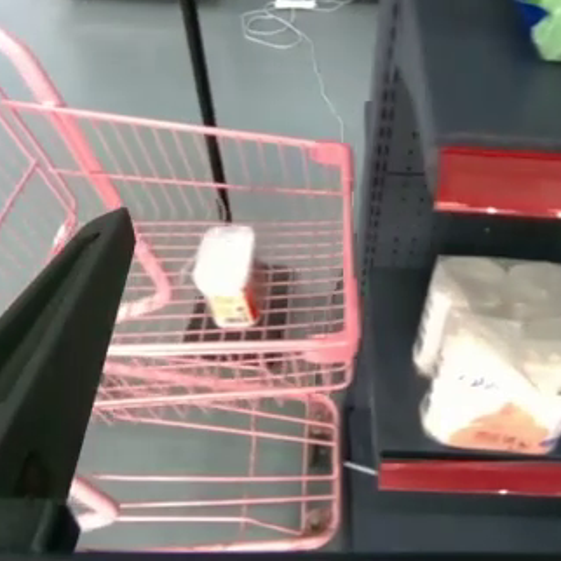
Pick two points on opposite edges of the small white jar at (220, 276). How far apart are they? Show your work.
Physical size ≈ 6.8 cm
Endpoints: (192, 277), (253, 276)
Apparent size = √((253 - 192)² + (277 - 276)²) = 61 px
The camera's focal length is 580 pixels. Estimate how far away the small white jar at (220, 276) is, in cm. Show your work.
Distance = focal length · physical size / apparent size = 580 · 6.8 / 61 = 64.7 cm
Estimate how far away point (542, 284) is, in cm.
62.1
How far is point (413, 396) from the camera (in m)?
0.711
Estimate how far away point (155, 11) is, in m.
2.528
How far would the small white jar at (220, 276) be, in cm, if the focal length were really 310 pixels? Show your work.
Distance = focal length · physical size / apparent size = 310 · 6.8 / 61 = 34.6 cm
